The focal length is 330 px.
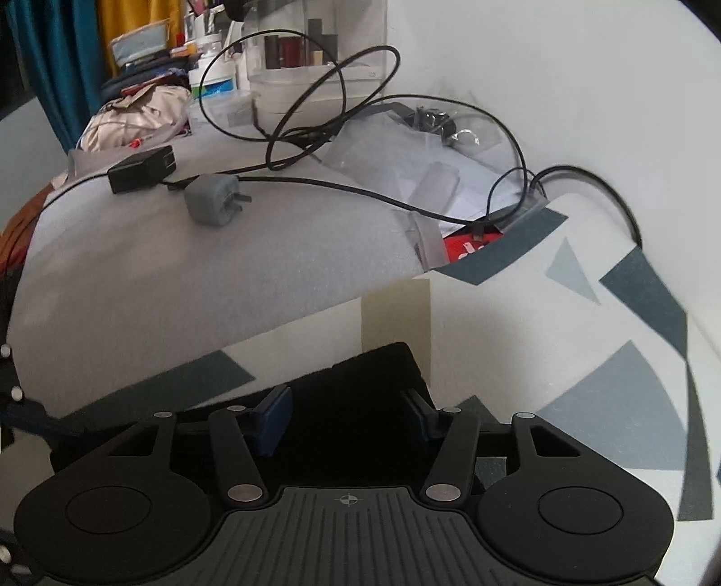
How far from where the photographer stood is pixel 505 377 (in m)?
0.18

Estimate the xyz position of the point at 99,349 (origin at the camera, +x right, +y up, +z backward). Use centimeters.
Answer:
(-17.1, -2.8, -18.5)

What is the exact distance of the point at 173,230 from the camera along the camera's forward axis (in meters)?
0.27

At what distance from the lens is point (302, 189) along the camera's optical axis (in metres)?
0.31

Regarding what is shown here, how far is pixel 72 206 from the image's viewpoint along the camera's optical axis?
315mm

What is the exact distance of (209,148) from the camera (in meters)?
0.39

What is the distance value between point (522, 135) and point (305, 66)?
12.58 inches

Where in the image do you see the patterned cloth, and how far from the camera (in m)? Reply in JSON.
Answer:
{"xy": [586, 325], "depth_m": 0.199}

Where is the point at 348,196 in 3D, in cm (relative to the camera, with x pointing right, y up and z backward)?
(0.3, 10.4, -29.7)

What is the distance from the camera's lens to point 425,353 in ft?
0.62

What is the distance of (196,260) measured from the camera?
0.25m

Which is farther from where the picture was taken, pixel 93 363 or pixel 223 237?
pixel 223 237

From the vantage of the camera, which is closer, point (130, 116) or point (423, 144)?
point (423, 144)

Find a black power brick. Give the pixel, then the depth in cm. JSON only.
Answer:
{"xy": [142, 174], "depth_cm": 29.3}

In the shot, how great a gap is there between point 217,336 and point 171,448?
0.462ft

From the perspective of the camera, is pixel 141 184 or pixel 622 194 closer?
pixel 622 194

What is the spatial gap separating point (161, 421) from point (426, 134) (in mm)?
430

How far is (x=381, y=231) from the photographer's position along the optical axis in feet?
0.87

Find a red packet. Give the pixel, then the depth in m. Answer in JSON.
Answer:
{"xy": [469, 246], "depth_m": 0.256}

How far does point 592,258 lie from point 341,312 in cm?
23.3
